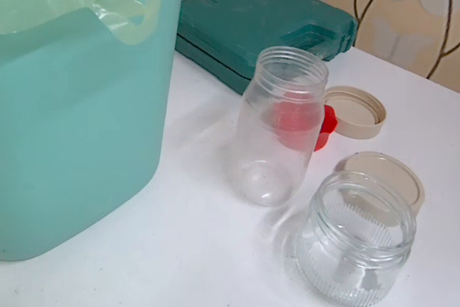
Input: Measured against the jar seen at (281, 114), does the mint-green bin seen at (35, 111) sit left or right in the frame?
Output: left
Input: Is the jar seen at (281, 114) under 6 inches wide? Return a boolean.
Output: true
